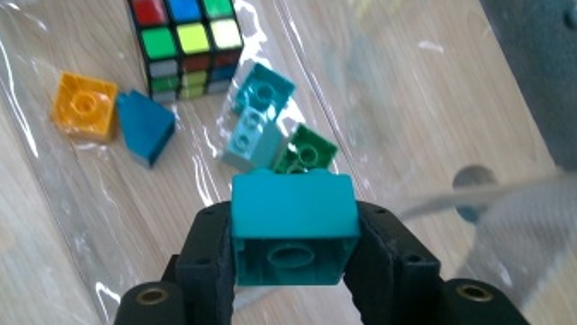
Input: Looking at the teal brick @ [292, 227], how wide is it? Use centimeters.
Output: 2.8 cm
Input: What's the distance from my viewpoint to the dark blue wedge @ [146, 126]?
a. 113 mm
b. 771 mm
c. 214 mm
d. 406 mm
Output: c
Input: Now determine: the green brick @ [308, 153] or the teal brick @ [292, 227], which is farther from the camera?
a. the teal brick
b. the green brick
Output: b
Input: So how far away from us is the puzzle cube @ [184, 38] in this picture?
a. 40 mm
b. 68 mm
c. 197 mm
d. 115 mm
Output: c
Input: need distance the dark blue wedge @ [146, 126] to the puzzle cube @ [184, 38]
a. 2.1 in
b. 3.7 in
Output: a
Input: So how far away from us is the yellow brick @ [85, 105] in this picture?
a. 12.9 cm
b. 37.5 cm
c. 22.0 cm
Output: c
